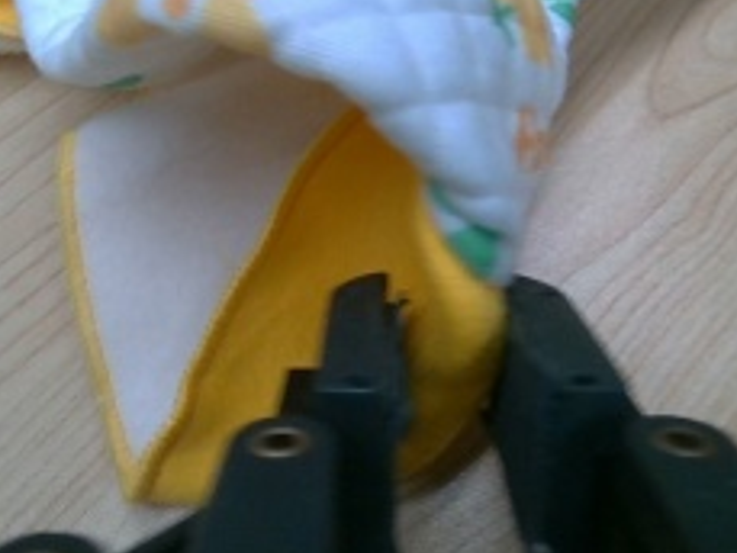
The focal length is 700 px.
> So how far away from us is pixel 436,525 in this picture? Give it in inches. Answer in JSON.
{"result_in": 4.2}
> 3 inches — is pixel 252,69 closer than that to the camera? Answer in JSON.
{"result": false}
> What distance separates the orange hem near 445,342 from pixel 75,493? Give it in inches. Answer in JSON.
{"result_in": 2.7}
> What's the length of the vector from pixel 252,69 to pixel 165,146? Give it in inches. Answer in JSON.
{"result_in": 0.9}
> Between the orange hem near 445,342 and pixel 165,146, which is nearer the lens? Answer in JSON.
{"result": "orange hem near 445,342"}
